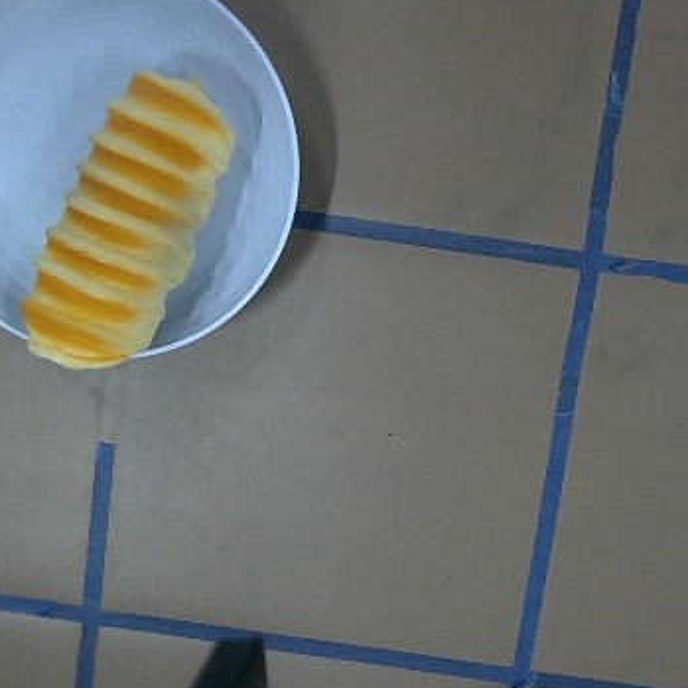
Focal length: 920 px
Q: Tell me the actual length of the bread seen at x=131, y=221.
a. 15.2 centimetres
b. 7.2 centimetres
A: a
